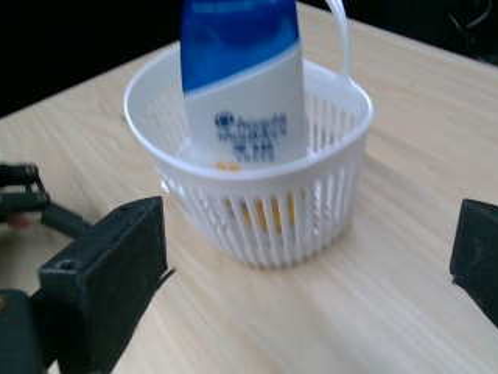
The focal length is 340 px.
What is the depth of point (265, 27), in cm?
14.9
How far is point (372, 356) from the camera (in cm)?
19.5
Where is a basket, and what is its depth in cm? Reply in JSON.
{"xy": [271, 212], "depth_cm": 18.3}
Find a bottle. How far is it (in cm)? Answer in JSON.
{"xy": [241, 58], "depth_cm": 15.4}
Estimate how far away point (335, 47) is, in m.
0.428
